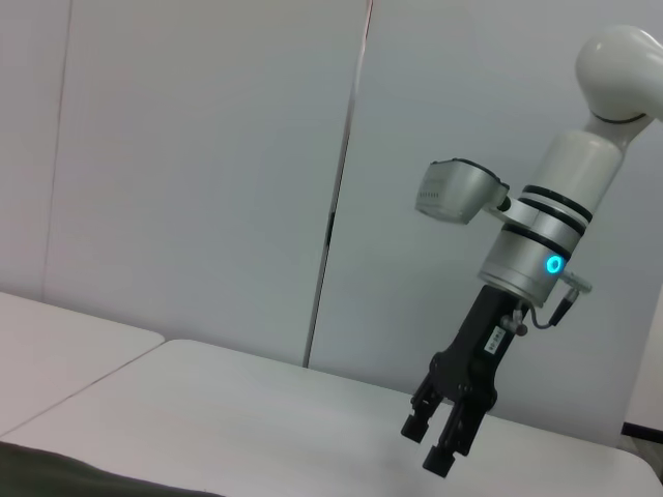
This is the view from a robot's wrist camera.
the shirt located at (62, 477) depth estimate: 47 centimetres
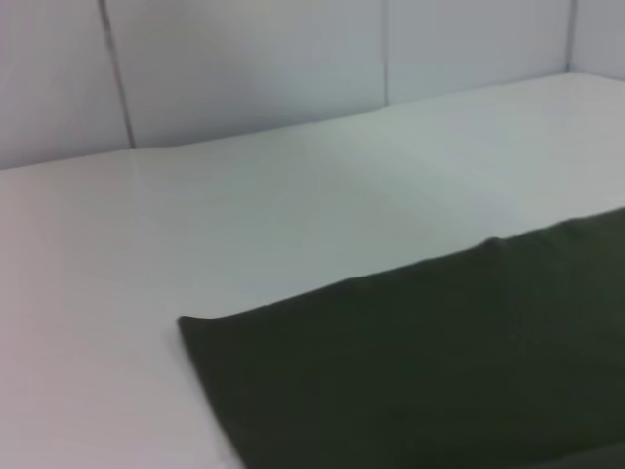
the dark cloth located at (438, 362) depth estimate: 37 centimetres
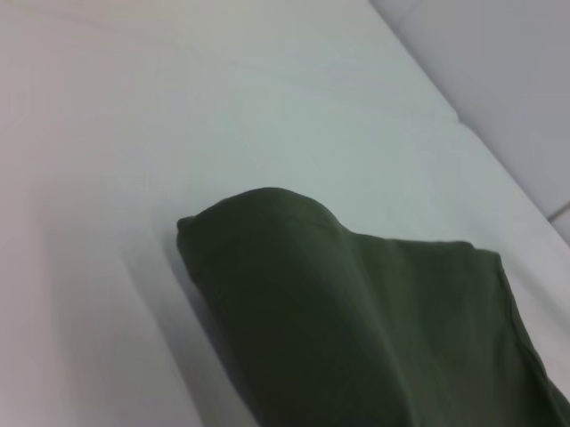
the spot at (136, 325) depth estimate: 23 centimetres
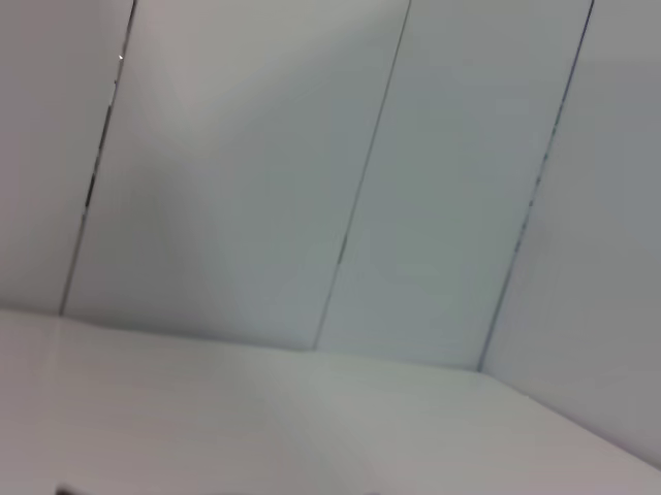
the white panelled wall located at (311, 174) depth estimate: 95 centimetres
